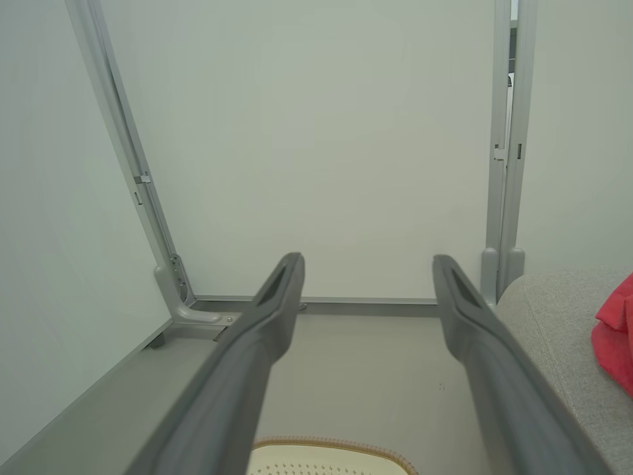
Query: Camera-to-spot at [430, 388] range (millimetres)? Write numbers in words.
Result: Seven hundred six millimetres.
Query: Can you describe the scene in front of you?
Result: I'm looking into a corner enclosed by plain, pale panels with grey metal posts, above a smooth grey surface. My two grey gripper fingers reach into the view, and between them at the bottom is part of a cream-coloured object with small holes. On the right there is a grey fabric-covered object with something red on it.
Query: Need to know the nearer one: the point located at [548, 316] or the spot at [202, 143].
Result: The point located at [548, 316].
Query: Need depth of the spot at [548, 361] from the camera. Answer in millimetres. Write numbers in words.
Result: Three hundred twenty-five millimetres.
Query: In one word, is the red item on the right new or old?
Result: Unknown
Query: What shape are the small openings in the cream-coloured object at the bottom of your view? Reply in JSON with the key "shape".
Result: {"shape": "round"}
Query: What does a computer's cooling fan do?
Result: It moves air over hot parts such as the processor so that they don't overheat.
